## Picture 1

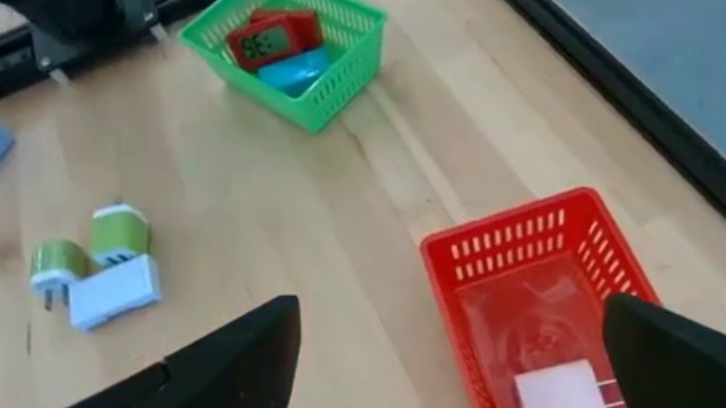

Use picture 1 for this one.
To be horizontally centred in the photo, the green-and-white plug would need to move right.
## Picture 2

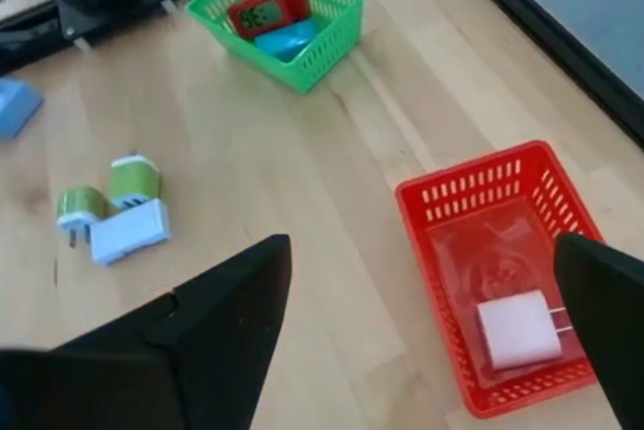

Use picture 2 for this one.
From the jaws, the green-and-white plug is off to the left as seen in the photo.
